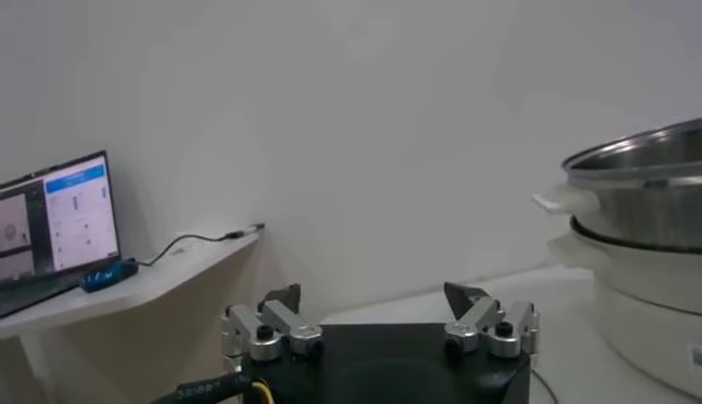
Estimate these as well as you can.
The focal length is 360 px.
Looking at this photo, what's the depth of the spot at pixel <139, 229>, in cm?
Looks like 80.8cm.

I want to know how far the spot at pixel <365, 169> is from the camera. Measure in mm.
711mm from the camera.

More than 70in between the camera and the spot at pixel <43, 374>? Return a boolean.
False

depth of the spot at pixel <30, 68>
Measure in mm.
790mm.

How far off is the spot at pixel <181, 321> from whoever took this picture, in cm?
It's roughly 82.3cm from the lens.

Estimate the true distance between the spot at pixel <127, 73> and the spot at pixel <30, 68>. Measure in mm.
Best guess: 240mm.

